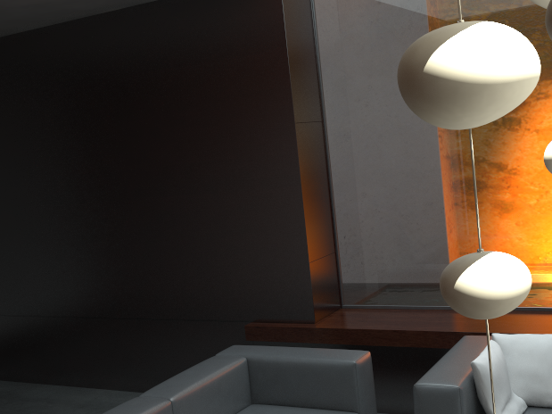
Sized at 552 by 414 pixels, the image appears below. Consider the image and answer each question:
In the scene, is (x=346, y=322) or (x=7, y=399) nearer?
(x=346, y=322)

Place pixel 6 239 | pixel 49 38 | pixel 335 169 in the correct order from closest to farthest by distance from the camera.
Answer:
pixel 335 169 → pixel 49 38 → pixel 6 239

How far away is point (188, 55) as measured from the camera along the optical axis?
5.70 meters

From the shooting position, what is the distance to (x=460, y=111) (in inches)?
26.2

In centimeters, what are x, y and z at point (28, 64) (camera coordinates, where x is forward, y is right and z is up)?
(644, -205, 118)

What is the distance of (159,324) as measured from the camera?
241 inches

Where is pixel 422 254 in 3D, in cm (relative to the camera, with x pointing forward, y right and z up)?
(556, 102, -33)

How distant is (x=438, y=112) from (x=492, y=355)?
3487 mm

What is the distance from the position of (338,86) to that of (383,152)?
578 mm

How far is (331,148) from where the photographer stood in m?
5.79

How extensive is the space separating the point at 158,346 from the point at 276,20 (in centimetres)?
265

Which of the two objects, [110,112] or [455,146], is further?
[110,112]

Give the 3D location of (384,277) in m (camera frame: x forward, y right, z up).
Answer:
(5.71, 0.78, -0.50)

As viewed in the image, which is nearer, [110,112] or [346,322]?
[346,322]

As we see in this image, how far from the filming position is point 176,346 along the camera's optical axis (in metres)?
6.08

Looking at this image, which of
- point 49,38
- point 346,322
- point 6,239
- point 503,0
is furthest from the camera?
point 6,239

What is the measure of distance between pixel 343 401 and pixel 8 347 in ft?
12.6

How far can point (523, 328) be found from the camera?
4.83 m

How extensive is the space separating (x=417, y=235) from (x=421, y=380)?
6.08 feet

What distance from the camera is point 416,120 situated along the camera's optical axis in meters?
5.46

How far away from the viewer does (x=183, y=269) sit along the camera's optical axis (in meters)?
5.95

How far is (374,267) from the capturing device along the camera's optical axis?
5.74 m

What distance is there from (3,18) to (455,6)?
3240 mm
